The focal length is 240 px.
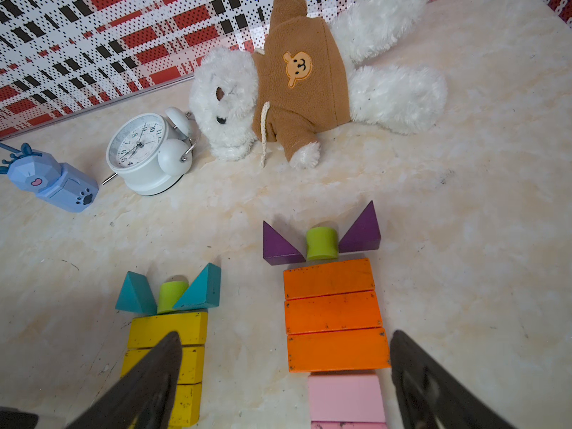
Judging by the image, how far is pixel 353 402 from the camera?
0.658 ft

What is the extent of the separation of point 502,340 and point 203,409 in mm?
276

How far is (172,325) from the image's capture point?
264mm

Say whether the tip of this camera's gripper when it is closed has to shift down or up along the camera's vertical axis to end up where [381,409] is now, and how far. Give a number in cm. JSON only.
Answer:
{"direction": "down", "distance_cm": 9.5}

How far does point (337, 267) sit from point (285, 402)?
125 mm

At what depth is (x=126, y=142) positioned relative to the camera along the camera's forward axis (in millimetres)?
368

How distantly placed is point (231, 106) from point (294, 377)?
0.28 m

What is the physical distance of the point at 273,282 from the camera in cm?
27.2

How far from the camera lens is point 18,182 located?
1.065 ft

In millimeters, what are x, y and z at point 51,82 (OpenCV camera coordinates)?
(-516, -270, 513)

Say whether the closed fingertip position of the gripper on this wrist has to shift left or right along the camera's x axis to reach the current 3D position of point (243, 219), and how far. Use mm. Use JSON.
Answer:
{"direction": "left", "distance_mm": 55}

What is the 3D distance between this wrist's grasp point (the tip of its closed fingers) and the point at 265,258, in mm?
163

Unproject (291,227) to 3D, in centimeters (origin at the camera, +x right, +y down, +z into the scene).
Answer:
(0.7, 1.5, 29.4)

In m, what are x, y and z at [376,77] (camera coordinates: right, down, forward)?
(0.102, -0.145, 0.272)

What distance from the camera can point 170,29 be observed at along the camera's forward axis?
45.2cm

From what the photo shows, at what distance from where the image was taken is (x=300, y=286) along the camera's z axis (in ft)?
0.82

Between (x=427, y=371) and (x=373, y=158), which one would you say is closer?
(x=427, y=371)

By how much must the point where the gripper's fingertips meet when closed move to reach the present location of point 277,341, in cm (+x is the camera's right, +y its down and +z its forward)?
(-0.7, 7.0, 15.0)

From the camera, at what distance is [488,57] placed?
0.33 metres

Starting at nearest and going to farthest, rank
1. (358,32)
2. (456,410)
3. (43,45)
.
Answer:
(456,410)
(358,32)
(43,45)

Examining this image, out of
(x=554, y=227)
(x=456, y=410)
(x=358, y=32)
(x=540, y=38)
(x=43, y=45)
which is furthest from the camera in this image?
(x=43, y=45)

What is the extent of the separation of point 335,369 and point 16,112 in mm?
852

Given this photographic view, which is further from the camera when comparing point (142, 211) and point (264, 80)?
point (142, 211)

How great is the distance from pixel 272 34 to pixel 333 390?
1.187ft

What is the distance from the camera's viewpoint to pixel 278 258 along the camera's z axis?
25.7 cm

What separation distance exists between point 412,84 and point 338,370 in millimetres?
274

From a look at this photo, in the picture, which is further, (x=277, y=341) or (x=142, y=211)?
(x=142, y=211)
